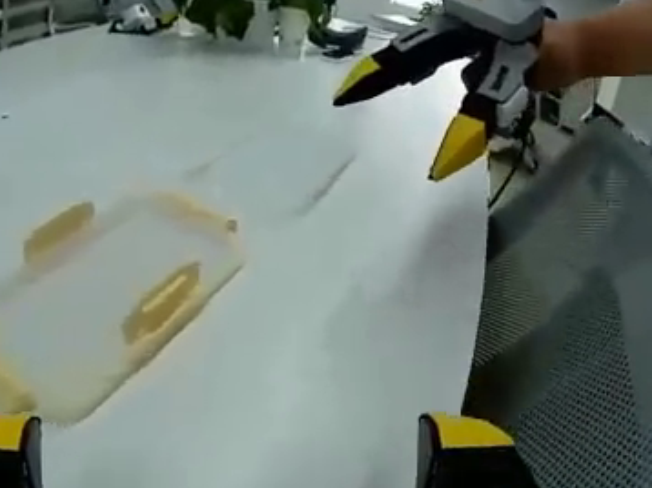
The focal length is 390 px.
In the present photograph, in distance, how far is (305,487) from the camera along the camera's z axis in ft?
0.52

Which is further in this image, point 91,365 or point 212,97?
point 212,97

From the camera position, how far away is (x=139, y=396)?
0.17 meters

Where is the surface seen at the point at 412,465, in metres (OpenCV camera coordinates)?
(0.051, 0.115, 0.177)

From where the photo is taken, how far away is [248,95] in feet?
1.77

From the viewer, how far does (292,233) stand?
30.0cm

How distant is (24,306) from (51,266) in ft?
0.13

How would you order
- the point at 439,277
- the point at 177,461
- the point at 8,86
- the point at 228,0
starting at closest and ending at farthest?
the point at 177,461, the point at 439,277, the point at 8,86, the point at 228,0

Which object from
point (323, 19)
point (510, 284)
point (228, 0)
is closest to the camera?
point (510, 284)

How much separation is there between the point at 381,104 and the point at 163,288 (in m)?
0.54

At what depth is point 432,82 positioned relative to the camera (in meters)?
0.90

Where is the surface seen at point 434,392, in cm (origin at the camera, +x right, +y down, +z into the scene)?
(6.8, 8.8, 21.6)

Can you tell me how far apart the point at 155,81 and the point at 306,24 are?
0.41 m

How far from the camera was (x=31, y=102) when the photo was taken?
1.375 feet

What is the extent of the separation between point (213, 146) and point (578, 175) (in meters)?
0.38

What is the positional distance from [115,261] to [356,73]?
22.9cm

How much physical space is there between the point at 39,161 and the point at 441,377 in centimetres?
40.7

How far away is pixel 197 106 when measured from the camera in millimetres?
473

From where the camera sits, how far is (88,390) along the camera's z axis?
16.1cm

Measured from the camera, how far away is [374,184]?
1.290 feet

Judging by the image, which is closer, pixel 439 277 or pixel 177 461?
pixel 177 461

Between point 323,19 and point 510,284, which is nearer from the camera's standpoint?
point 510,284

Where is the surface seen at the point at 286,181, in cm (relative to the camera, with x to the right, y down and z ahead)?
(-3.6, -5.9, 36.1)
